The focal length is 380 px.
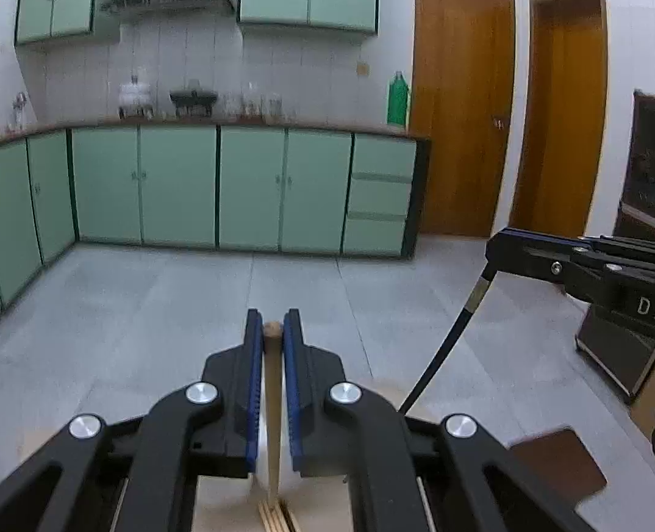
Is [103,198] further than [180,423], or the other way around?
[103,198]

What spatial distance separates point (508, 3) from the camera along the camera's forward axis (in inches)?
85.75

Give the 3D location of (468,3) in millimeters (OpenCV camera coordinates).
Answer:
(1148, -1906, 2167)

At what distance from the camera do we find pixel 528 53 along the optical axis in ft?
7.426

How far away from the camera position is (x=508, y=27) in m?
2.270

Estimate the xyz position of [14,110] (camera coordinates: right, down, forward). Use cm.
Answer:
(-200.0, -97.6, 162.9)

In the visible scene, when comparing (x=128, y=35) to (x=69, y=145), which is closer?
(x=69, y=145)

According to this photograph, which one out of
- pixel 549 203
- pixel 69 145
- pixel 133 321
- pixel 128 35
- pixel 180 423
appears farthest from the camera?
pixel 549 203

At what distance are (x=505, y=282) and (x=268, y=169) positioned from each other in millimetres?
1626

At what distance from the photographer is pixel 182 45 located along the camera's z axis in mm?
2078

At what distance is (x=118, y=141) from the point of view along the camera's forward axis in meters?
1.803

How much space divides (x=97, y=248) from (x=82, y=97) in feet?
3.865

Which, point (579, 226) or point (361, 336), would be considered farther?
point (579, 226)

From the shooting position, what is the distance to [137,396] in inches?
42.18

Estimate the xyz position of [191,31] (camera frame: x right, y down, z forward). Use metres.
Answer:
(-0.877, -1.582, 2.047)

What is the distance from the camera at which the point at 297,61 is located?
2.242 meters

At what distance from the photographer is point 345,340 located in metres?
1.541

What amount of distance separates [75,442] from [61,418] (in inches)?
47.70

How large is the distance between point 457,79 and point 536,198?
3.687 feet

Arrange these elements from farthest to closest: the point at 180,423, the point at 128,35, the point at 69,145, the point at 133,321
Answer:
the point at 128,35
the point at 69,145
the point at 133,321
the point at 180,423

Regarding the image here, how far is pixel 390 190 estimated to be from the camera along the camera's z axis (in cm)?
212.0

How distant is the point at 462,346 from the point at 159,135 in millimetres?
1884

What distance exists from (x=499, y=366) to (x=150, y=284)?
1.687 m
